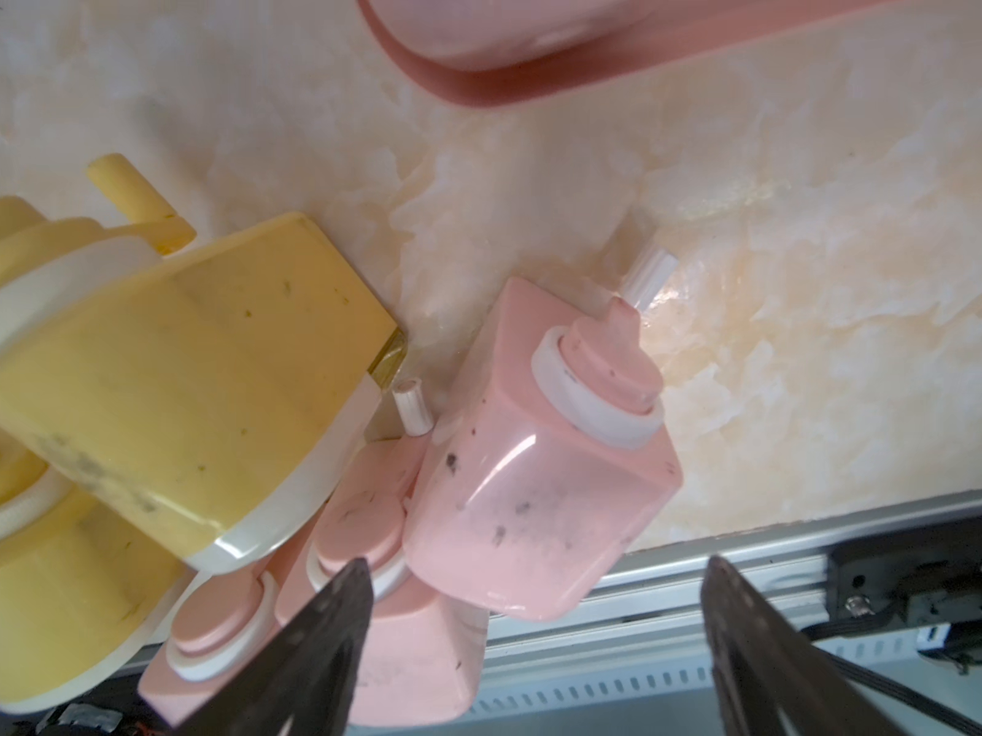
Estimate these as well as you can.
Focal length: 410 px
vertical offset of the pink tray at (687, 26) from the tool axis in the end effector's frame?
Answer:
Shift 11.3 centimetres up.
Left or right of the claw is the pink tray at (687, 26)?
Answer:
Should be right.
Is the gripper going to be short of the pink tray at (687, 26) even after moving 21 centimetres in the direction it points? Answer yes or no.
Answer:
No
